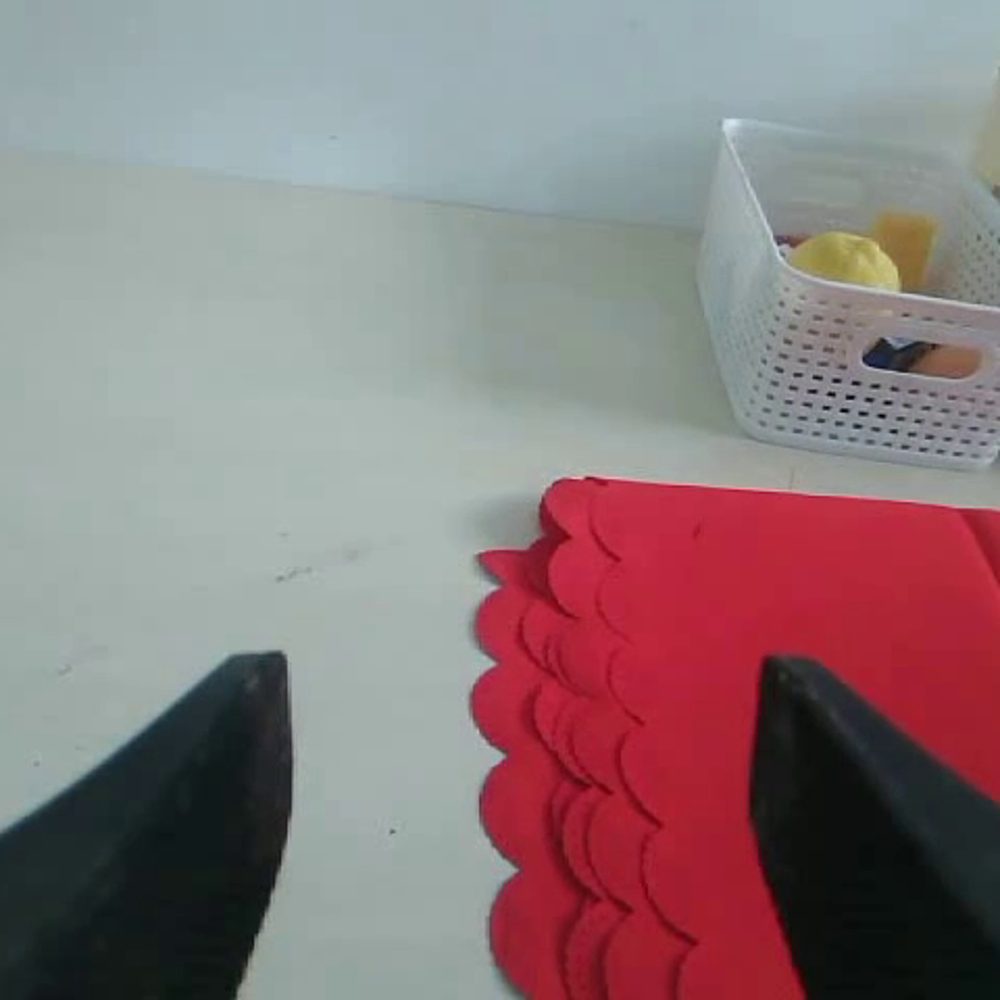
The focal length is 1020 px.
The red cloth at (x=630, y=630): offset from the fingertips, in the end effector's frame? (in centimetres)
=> right by 3.7, then down by 11.6, then forward by 22.1
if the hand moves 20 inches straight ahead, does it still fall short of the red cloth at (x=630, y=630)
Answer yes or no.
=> no
